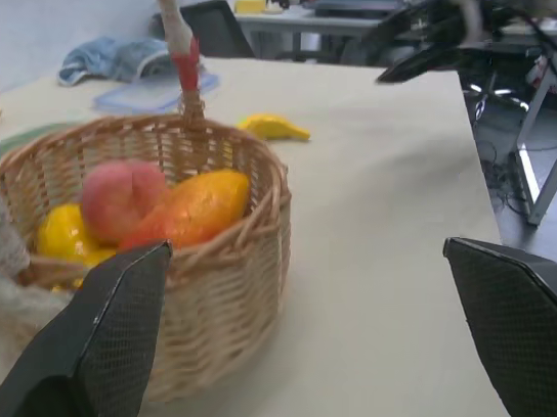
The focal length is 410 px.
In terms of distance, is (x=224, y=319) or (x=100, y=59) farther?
(x=100, y=59)

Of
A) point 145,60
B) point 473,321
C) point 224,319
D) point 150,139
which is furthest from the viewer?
point 145,60

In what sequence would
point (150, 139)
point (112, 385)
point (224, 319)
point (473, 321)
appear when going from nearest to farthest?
point (112, 385) < point (473, 321) < point (224, 319) < point (150, 139)

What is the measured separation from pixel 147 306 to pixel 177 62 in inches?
9.48

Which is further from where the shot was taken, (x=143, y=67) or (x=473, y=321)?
(x=143, y=67)

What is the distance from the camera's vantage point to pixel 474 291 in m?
0.09

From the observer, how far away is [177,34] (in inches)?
10.54

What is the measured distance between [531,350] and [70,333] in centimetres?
7.7

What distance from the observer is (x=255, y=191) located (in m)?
0.29

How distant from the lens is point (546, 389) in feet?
0.22

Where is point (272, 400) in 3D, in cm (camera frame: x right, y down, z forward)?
(-0.4, 11.3, 23.1)

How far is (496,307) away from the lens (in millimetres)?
82

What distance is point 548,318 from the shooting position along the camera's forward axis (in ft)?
0.22

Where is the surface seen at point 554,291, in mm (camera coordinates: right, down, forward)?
(46, 14, 68)

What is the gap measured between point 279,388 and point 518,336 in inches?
7.46

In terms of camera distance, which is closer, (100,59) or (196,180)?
(196,180)

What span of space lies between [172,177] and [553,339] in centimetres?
31.5

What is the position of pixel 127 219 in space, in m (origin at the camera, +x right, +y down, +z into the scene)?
(-0.096, 0.007, 0.251)

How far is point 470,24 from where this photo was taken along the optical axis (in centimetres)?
42.6

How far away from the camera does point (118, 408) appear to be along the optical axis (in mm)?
64

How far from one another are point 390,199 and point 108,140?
277 millimetres

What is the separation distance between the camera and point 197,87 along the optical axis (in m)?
0.30

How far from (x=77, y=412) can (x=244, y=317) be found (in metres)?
0.17
